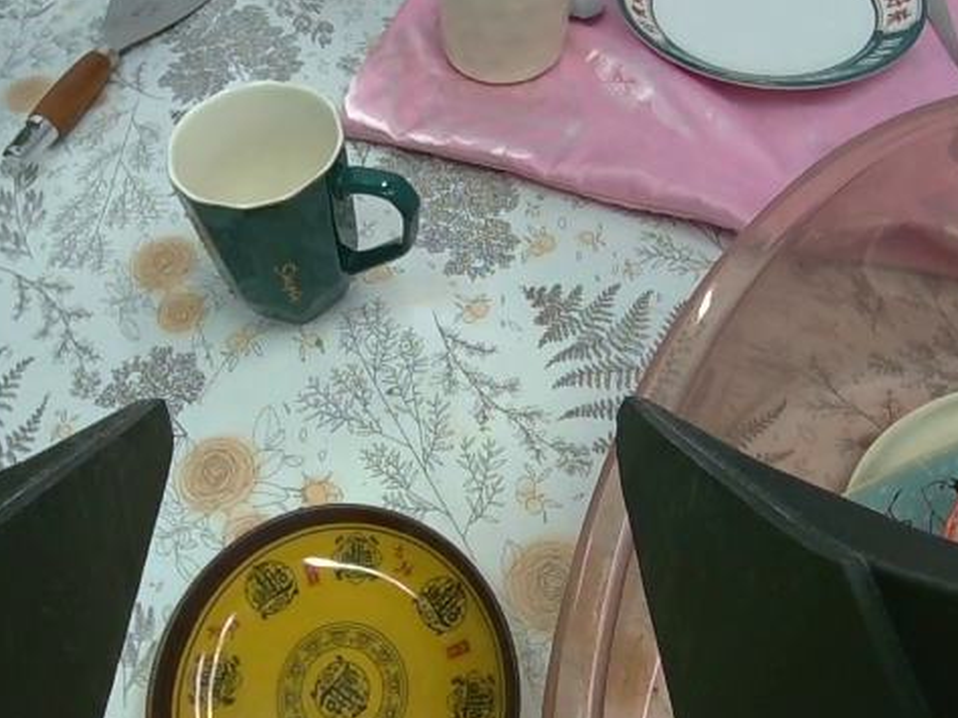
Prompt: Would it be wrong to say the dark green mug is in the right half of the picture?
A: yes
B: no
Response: A

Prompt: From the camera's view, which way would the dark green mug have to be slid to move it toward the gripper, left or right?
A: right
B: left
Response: A

